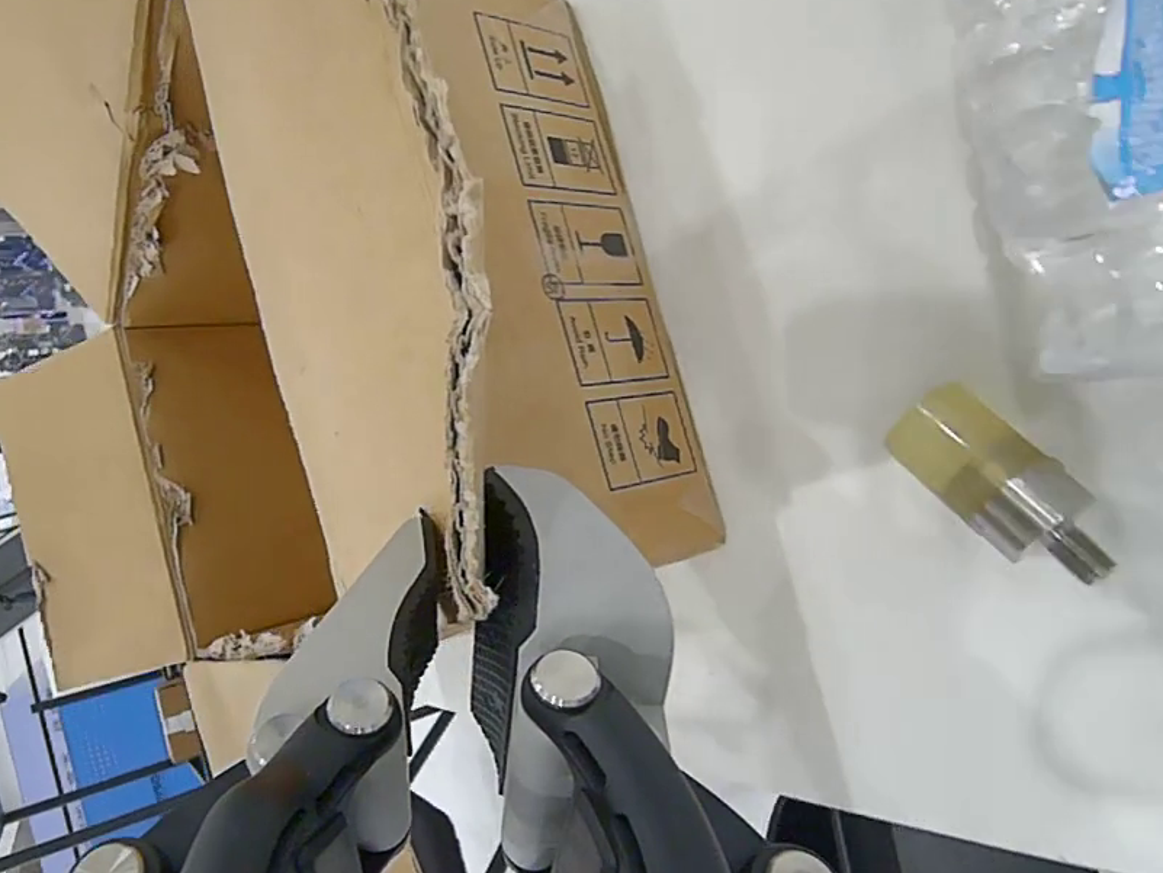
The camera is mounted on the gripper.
how long the small metal-tipped cylinder at pixel x=990, y=496 in real life
Reply in plain English. -> Looks like 6.2 cm.
Judging by the image, how wide do you think the small metal-tipped cylinder at pixel x=990, y=496 is? Reply in plain English. -> 2.6 cm or so.
Need the closer of the white table at pixel x=832, y=246 and the small metal-tipped cylinder at pixel x=990, y=496 to the camera. Reply in plain English. -> the small metal-tipped cylinder
